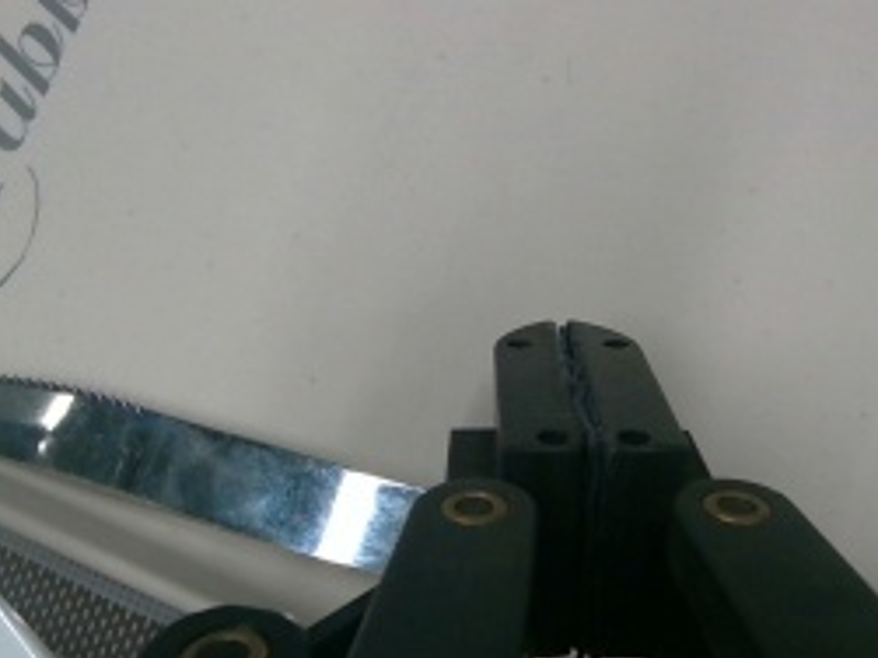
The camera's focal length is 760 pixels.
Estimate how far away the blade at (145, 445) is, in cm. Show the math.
True size ≈ 1.3 cm
Endpoints: (131, 492), (156, 411)
Size in the image = √((156 - 131)² + (492 - 411)²) = 85 px
Depth = focal length · true size / size in the image = 760 · 1.3 / 85 = 11.6 cm
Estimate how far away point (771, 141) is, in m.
0.113
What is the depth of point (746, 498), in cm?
7.8
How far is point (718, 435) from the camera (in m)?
0.107
